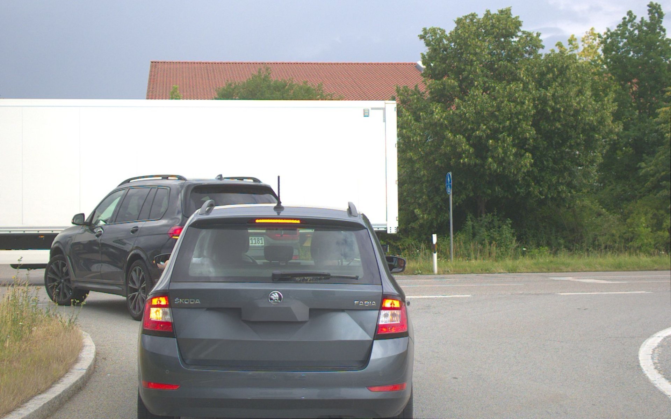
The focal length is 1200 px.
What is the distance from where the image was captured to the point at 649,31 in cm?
4833

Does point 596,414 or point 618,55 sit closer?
point 596,414

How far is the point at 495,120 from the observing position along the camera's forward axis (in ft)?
126

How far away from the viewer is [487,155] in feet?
127

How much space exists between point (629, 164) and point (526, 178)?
959 cm

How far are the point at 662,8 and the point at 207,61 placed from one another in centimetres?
2782

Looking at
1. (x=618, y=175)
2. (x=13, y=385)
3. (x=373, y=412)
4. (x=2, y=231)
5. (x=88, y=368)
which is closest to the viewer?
(x=373, y=412)

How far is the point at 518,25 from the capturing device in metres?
39.7

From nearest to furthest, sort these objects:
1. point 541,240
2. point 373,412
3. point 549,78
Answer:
point 373,412 → point 549,78 → point 541,240

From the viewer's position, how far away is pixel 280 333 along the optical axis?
6.63m

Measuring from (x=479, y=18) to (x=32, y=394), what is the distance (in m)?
33.6

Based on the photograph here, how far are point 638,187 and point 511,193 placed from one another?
30.7ft

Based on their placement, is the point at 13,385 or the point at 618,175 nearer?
the point at 13,385

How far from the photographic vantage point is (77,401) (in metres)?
8.63

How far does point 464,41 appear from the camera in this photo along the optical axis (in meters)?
39.4

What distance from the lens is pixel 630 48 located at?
153 feet

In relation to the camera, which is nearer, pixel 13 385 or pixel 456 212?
pixel 13 385

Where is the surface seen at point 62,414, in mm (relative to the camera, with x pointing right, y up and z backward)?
(-1855, -1425, -8213)

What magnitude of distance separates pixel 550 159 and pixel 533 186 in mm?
1052

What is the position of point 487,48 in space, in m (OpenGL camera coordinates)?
(4.98, 5.02, -38.62)

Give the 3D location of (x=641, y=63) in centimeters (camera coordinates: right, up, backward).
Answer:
(1198, 549, -4649)

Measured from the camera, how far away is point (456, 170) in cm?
3855

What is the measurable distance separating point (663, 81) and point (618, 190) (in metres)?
4.48
